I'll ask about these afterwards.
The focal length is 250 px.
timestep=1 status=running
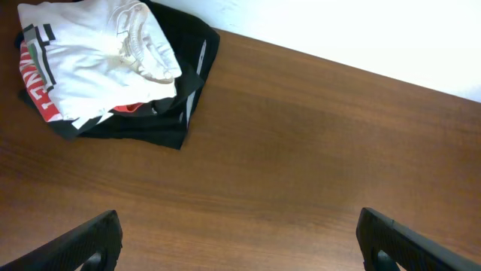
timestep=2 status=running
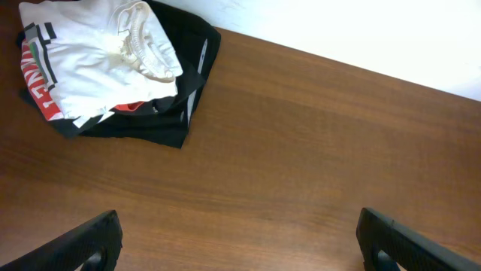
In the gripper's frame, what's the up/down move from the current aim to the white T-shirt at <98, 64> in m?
0.003 m up
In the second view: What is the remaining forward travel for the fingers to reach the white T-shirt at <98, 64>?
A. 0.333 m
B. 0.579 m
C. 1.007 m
A
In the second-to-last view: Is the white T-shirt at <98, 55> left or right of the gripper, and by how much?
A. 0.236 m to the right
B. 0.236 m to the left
B
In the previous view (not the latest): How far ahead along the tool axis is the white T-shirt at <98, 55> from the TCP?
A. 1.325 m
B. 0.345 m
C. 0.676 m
B
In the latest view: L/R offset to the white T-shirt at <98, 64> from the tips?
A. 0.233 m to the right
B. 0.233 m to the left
B
